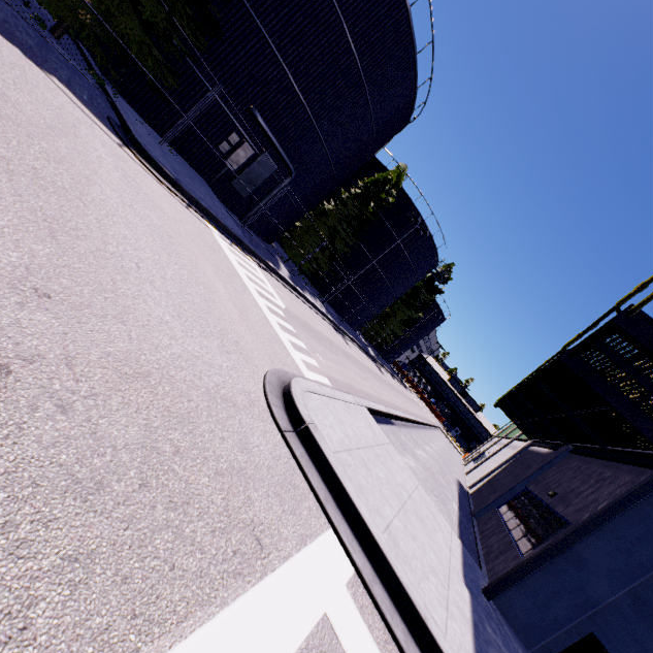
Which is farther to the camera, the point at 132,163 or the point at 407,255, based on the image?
the point at 407,255

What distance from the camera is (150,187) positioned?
26.0ft

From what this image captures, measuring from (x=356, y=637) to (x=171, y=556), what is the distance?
2.13 meters

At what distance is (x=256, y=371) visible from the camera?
18.1 feet

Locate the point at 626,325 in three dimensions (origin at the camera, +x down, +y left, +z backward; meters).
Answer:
(-0.01, -4.67, -5.13)

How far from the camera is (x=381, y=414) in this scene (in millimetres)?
12715

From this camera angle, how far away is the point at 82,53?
1200 centimetres

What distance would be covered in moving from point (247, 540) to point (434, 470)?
530 inches

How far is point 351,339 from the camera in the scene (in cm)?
2610

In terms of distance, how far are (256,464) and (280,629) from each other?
4.84 feet

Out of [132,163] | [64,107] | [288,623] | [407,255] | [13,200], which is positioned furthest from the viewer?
[407,255]

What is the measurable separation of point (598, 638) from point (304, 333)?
987 cm

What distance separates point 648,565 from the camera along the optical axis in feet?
20.5

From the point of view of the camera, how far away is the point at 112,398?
2.64 meters

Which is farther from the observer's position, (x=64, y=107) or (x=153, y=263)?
(x=64, y=107)

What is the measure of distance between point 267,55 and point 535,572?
19175 mm

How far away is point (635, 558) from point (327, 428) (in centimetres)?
655

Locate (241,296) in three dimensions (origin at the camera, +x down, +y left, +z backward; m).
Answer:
(-0.72, 2.06, -8.04)

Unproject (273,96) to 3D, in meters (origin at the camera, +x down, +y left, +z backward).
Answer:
(-10.29, 2.36, -14.81)

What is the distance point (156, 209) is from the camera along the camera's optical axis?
23.2 feet

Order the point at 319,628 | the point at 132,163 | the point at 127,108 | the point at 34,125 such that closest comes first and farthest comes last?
the point at 319,628
the point at 34,125
the point at 132,163
the point at 127,108

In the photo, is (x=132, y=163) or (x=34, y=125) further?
(x=132, y=163)

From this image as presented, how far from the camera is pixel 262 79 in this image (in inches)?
563
